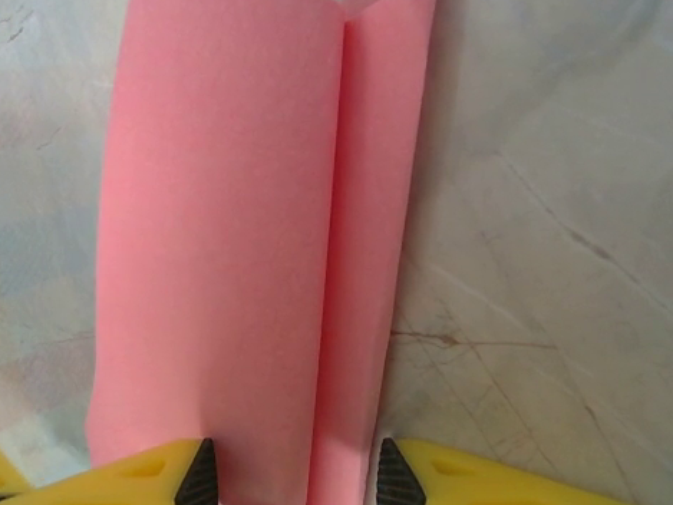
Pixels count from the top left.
Question: Find the depth of the paper @ 240,194.
Answer: 74 mm

Question: Estimate how far from the lens point 633,227 is.
Answer: 61 mm

Question: Please tell me whether point 663,68 or point 170,436 is farther from the camera.
Answer: Point 170,436

Question: Can you estimate how far point 270,264 is from the paper @ 240,194?
Answer: 10 mm

Question: Where along the depth axis is point 649,132, counting from the camera?
Answer: 58 mm

